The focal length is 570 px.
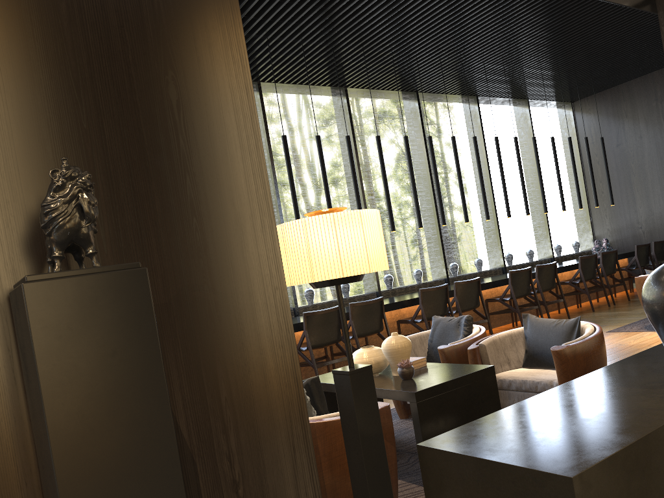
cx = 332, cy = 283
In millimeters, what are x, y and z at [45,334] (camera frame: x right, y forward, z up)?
(-547, 1097, -99)

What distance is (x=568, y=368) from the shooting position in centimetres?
304

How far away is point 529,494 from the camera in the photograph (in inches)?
61.4

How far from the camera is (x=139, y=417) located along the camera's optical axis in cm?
118

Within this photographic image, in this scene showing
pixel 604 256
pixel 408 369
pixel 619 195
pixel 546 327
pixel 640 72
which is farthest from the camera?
pixel 619 195

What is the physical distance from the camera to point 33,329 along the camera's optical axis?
42.8 inches

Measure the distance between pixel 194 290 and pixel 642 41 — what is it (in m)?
9.73

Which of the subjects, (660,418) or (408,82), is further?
(408,82)

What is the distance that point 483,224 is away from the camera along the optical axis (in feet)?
33.9

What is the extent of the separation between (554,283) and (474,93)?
4054 millimetres

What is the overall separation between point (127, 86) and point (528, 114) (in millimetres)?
11090

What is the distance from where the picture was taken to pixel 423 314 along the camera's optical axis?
6.57m

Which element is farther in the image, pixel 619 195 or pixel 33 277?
pixel 619 195

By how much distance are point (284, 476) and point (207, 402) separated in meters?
0.33

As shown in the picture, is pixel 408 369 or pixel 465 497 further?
pixel 408 369

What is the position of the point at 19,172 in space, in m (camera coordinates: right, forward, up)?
(-0.74, 1.36, 0.26)

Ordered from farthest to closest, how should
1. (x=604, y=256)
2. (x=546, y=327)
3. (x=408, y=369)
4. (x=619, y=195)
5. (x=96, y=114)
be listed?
(x=619, y=195) → (x=604, y=256) → (x=546, y=327) → (x=408, y=369) → (x=96, y=114)

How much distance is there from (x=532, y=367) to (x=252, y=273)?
2.52m

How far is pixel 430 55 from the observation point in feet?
26.1

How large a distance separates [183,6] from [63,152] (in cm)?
56

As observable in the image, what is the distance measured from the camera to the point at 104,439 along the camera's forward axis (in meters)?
1.14

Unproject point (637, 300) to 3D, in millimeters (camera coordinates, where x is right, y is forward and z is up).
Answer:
(4681, 8807, -269)

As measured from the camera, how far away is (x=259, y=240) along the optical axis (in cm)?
170
